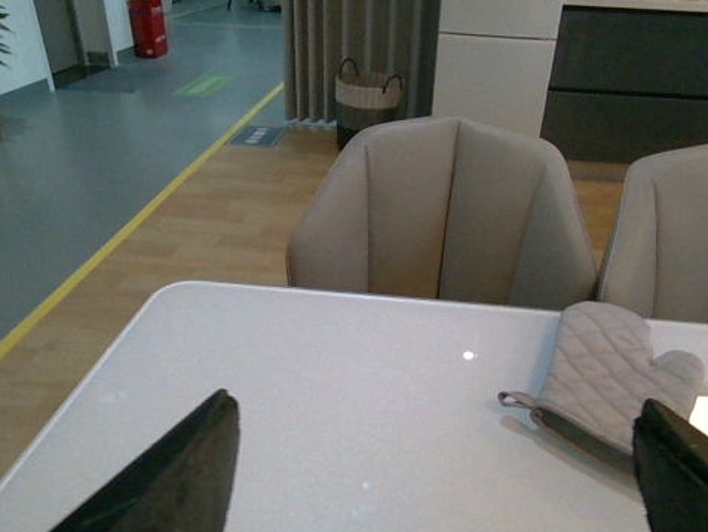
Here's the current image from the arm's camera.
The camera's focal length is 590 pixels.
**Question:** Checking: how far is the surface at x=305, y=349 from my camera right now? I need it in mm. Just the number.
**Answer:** 697

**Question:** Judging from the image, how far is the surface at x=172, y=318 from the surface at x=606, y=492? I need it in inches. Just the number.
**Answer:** 20.9

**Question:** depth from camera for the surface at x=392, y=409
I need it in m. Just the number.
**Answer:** 0.604

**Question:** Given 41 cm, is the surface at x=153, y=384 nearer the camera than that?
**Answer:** No

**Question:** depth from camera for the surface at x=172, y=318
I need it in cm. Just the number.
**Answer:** 75.4

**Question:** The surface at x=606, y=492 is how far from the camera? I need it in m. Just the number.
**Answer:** 0.502

